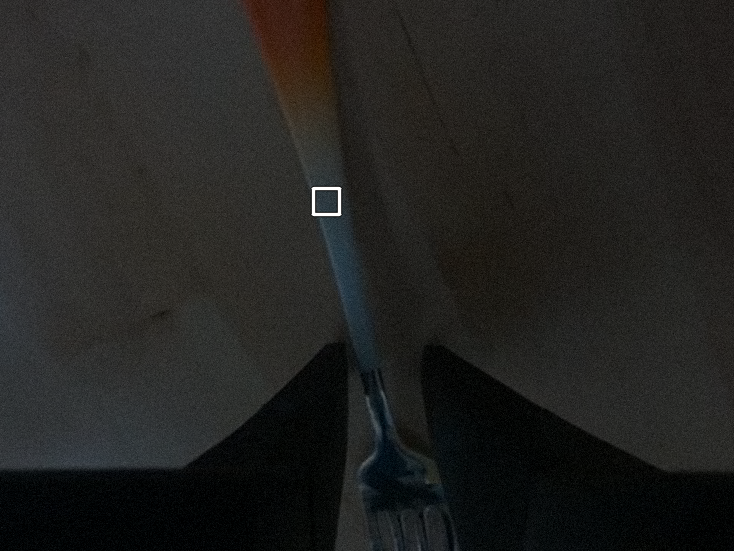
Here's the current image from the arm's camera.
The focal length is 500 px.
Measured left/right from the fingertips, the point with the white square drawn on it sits 1.3 centimetres left.
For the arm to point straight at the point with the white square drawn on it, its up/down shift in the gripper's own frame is 4.0 centimetres up.
